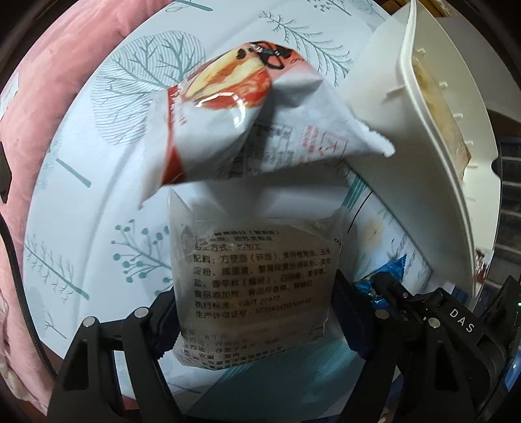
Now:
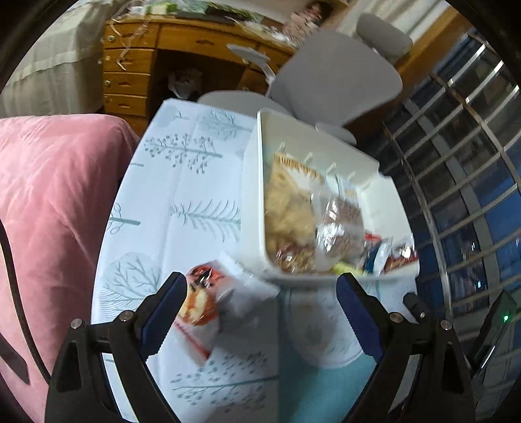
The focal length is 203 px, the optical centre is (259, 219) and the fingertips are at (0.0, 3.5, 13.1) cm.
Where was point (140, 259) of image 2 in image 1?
[185, 39]
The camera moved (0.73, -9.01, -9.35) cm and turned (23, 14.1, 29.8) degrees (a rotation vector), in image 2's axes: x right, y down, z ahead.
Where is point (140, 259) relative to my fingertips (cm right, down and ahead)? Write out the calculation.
Same point in image 1: (185, 39)
Lens distortion: too large to triangulate
Depth: about 20.7 cm
Right of the camera: about -14.0 cm
Down from the camera: about 4.7 cm
Offset = (right, down, depth) - fingertips = (-14.0, 4.7, 20.7) - (0.0, 3.5, 13.1) = (-14.0, 1.2, 7.6) cm
Between the fingers? no
